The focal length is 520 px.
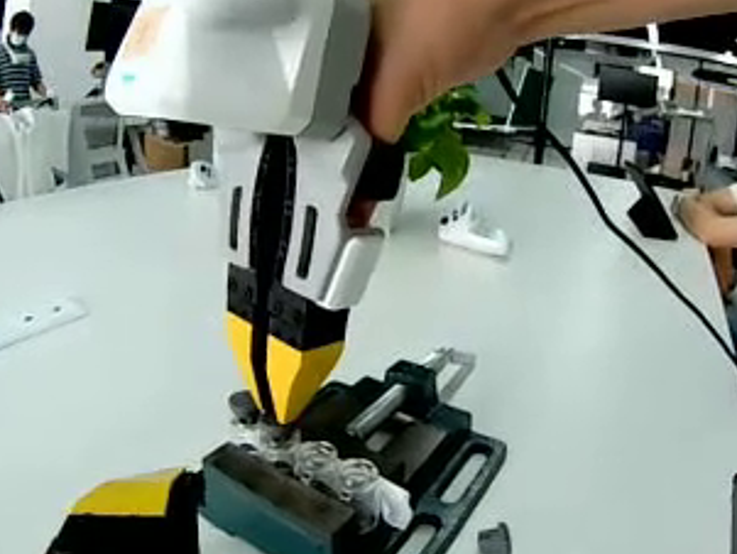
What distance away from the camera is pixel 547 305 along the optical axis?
478 mm

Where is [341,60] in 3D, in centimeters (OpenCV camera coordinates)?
(-0.9, -6.2, 13.9)

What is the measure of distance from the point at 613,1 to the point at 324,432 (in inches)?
8.52

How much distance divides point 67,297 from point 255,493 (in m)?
0.354

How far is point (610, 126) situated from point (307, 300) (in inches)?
148.78

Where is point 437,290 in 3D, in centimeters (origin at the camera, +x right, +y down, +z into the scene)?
(6.8, 1.3, 50.5)

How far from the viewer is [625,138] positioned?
314.9cm

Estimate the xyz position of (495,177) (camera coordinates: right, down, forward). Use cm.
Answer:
(30.9, -24.4, 121.1)

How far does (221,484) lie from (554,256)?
0.531 metres

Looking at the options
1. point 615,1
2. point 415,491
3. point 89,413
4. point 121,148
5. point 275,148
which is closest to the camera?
point 615,1

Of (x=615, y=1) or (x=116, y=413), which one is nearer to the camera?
(x=615, y=1)

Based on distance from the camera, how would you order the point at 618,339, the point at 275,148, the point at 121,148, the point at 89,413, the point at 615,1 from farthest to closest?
the point at 121,148, the point at 618,339, the point at 89,413, the point at 275,148, the point at 615,1

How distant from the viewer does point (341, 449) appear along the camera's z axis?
226 mm

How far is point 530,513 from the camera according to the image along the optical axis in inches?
8.89

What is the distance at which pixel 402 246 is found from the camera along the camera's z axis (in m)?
0.636

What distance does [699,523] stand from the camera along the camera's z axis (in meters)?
0.202

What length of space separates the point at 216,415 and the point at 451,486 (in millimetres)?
148

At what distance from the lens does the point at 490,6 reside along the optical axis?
0.140 m

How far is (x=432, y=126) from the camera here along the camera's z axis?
591mm

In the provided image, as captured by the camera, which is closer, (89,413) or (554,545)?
(554,545)

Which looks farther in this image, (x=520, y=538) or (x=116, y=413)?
(x=116, y=413)

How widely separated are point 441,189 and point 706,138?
143.73 inches

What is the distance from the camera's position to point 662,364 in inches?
14.34
